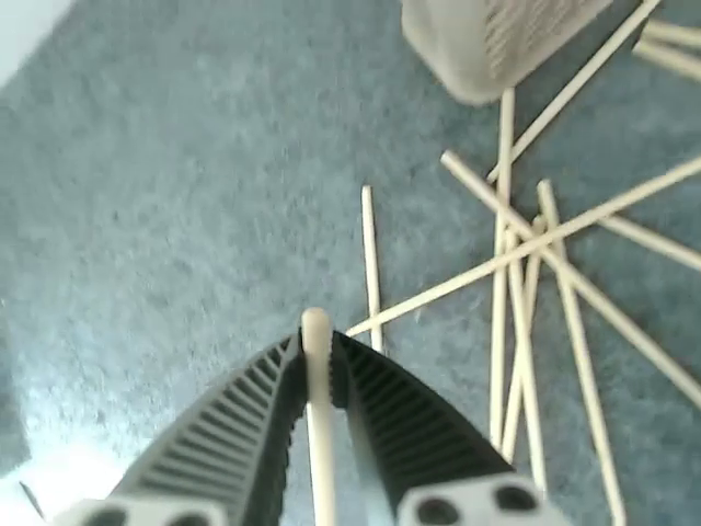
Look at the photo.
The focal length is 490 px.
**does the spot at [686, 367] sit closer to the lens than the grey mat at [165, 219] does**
yes

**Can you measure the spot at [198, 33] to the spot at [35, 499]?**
33.9 cm

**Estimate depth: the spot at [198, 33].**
29.9 cm

